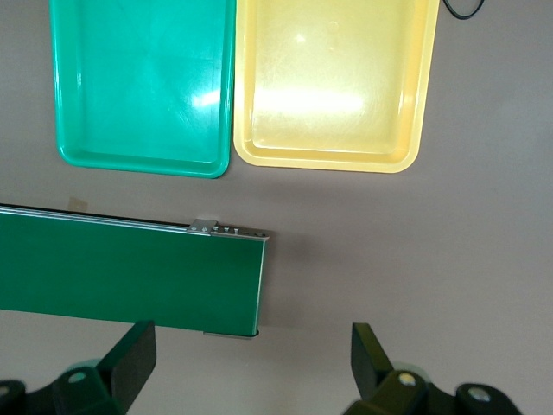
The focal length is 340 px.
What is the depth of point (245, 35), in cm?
44.8
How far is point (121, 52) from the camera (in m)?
0.48
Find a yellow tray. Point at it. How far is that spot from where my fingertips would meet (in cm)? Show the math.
Where the fingertips would meet: at (256, 330), depth ≈ 16.4 cm
Yellow tray: at (333, 73), depth ≈ 48.0 cm
Ahead = object depth - fingertip depth = 48.0 - 16.4 = 31.6 cm
Right of the fingertips ≈ 8.9 cm
Down from the fingertips ≈ -25.6 cm
Total distance = sqrt(ahead^2 + right^2 + down^2) = sqrt(31.6^2 + 8.9^2 + (-25.6)^2) = 41.6 cm
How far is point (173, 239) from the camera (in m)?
0.47
